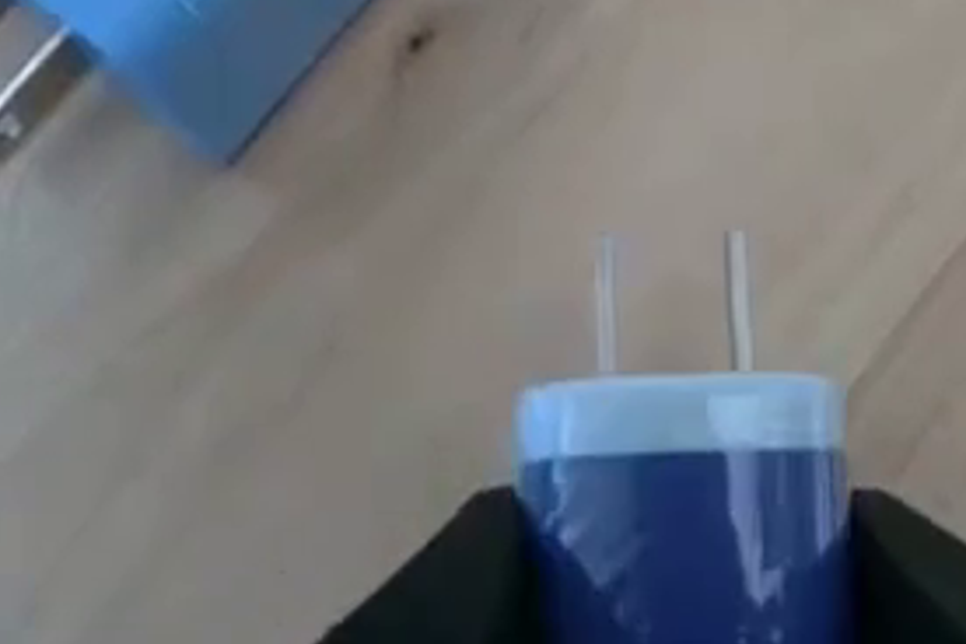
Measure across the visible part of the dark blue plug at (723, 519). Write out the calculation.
Real span ~ 2.6 cm
Edge pixels: (535, 529), (846, 514)
Span in the image = sqrt((846 - 535)**2 + (529 - 514)**2) = 311 px
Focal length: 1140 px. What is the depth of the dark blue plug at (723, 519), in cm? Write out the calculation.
Distance = focal length * real span / span in the image = 1140 * 2.6 / 311 = 9.5 cm
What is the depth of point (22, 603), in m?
0.12
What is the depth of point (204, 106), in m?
0.12
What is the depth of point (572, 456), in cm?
9.4
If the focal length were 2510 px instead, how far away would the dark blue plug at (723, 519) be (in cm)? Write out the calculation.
Distance = focal length * real span / span in the image = 2510 * 2.6 / 311 = 21.0 cm
